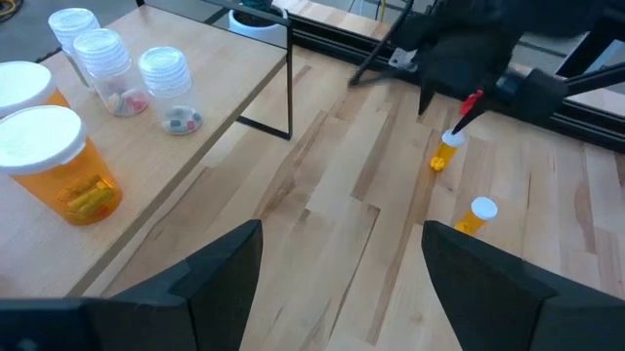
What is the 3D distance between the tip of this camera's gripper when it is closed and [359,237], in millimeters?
275

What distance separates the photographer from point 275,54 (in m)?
0.338

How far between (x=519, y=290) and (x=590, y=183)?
53.3 cm

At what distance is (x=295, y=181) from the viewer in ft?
1.366

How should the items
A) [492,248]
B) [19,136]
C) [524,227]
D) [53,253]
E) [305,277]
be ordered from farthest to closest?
[524,227]
[305,277]
[53,253]
[19,136]
[492,248]

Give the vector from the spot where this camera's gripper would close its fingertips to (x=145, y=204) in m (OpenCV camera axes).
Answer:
(-0.129, -0.001, 0.110)

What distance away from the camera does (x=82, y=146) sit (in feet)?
0.562

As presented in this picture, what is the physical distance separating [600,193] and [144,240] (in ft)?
1.991

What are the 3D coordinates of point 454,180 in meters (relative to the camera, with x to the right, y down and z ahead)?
(0.194, 0.004, 0.439)

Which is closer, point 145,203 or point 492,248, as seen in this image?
point 492,248

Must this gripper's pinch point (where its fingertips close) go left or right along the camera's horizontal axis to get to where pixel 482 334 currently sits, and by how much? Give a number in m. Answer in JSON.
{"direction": "right", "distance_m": 0.030}

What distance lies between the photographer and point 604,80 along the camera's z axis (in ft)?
1.431

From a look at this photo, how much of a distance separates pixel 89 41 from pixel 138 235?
0.688ft

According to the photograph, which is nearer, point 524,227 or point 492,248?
point 492,248

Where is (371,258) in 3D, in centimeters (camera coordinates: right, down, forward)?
(6.4, 9.2, 36.1)

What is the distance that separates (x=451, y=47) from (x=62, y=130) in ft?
0.977

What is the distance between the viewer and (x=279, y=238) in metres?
0.368

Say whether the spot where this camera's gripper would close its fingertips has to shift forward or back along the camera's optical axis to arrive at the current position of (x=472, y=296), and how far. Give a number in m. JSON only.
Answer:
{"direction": "back", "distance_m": 0.031}

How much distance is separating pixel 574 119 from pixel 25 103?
67.8cm

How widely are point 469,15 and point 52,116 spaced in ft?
1.106

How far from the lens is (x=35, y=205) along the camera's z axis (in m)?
0.211

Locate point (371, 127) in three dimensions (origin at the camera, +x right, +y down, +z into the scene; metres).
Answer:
(0.087, -0.079, 0.490)

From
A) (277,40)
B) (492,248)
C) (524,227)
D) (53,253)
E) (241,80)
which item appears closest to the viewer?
(492,248)

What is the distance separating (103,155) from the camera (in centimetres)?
24.2

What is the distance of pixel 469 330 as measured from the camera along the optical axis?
0.080 meters

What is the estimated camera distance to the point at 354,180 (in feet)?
1.395

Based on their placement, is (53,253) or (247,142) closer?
(53,253)
